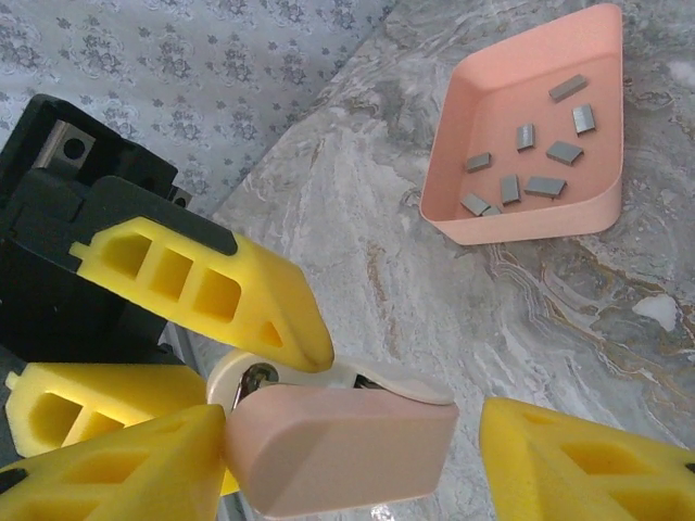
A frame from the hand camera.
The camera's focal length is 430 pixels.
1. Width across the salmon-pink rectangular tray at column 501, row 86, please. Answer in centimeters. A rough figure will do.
13 centimeters
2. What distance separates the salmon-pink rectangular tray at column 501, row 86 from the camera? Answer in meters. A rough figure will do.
0.39 meters
